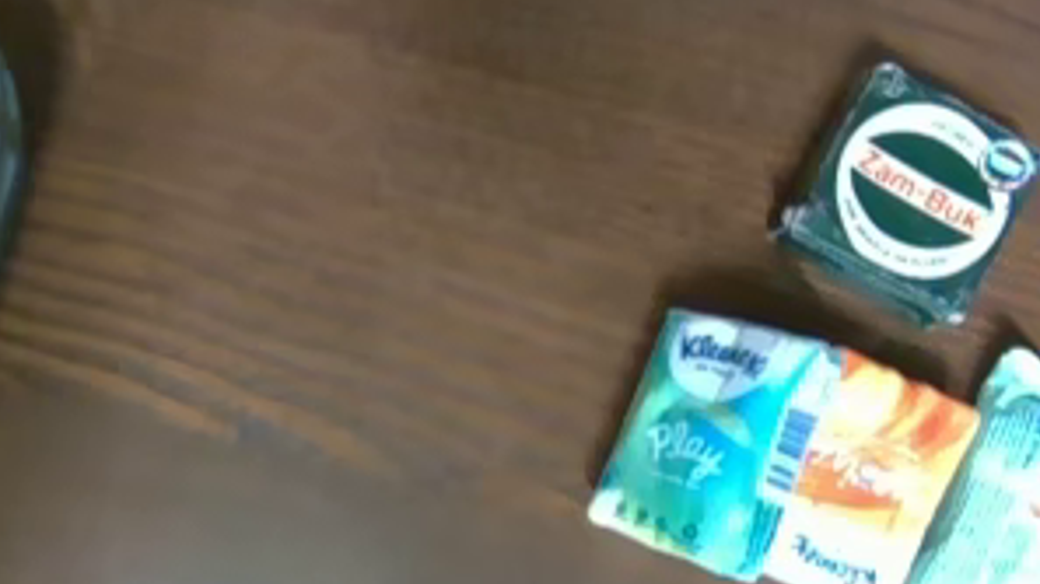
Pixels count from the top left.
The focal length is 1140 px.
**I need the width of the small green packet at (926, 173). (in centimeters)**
Approx. 6.2cm.

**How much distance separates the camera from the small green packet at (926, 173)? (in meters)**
Approx. 0.358m.

